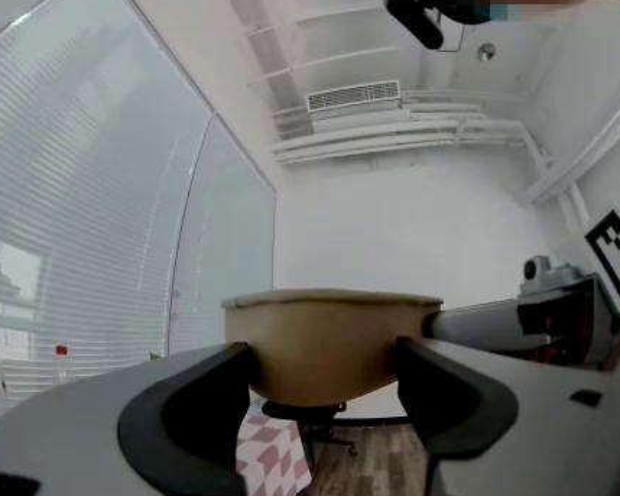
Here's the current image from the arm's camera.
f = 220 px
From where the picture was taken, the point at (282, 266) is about 6.9 feet away.
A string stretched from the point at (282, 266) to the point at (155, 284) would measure 4.4 feet.
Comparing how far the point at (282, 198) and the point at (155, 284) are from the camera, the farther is the point at (282, 198).
